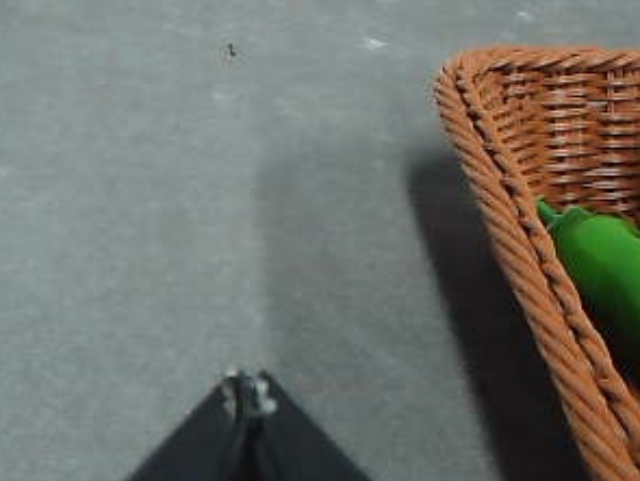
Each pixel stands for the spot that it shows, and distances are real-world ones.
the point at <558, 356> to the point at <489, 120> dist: 10.7 centimeters
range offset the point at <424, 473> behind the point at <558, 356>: 4.4 centimeters
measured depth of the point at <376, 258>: 36.5 centimeters
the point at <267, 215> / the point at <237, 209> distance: 1.3 centimeters
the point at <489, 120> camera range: 32.2 centimeters
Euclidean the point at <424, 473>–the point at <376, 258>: 10.2 centimeters
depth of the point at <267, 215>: 38.2 centimeters
